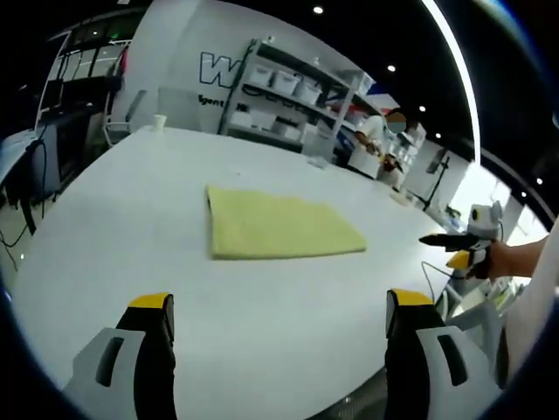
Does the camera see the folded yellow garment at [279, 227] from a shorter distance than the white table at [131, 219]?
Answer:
no
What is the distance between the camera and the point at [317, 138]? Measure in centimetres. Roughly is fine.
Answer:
approximately 236 cm
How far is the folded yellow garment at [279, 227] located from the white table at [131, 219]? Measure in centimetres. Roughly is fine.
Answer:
approximately 30 cm
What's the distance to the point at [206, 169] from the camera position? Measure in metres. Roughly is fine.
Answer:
approximately 0.52 m
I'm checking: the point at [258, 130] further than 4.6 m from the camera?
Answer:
no
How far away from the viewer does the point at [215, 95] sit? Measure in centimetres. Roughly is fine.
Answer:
approximately 211 cm
